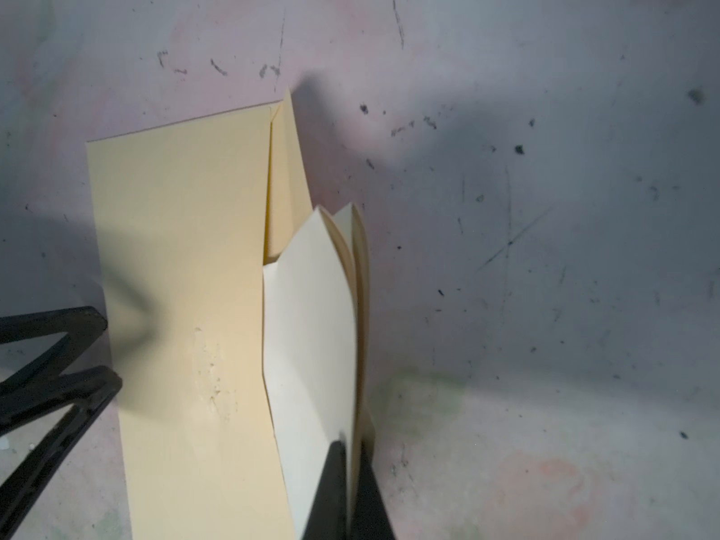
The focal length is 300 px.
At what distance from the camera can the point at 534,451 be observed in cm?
12.0

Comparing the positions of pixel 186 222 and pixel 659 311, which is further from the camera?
pixel 186 222

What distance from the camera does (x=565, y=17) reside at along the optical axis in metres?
0.112

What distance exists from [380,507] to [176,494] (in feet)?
0.489

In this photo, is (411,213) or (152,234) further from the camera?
(152,234)

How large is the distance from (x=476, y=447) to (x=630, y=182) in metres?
0.107

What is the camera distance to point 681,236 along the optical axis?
0.109 metres

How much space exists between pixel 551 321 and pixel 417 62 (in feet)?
0.342

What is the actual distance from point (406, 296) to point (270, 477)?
0.346 feet

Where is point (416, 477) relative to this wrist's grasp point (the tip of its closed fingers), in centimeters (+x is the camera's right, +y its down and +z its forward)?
(3.1, 2.9, 3.7)

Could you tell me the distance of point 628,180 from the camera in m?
0.111

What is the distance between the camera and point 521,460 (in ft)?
0.398

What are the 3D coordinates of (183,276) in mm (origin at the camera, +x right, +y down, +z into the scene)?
(-87, 3, 145)

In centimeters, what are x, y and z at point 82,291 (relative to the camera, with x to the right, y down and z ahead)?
(-15.2, 1.1, 15.8)

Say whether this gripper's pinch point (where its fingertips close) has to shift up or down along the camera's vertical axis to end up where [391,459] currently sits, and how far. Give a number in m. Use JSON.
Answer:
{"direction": "down", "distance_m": 0.023}

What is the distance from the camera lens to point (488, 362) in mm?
122

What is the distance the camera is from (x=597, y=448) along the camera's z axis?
0.381 ft

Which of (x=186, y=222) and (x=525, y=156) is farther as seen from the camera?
(x=186, y=222)

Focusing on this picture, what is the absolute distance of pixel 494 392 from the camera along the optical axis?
122 millimetres

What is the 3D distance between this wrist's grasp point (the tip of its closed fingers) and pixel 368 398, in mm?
41

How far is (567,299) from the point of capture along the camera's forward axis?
11.6cm

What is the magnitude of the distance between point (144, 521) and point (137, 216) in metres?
0.159

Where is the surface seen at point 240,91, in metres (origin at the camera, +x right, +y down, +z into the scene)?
(-0.053, -0.074, 0.135)

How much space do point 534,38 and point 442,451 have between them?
150 mm

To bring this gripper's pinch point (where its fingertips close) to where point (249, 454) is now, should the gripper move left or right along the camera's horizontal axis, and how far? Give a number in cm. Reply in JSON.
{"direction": "left", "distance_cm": 4.8}
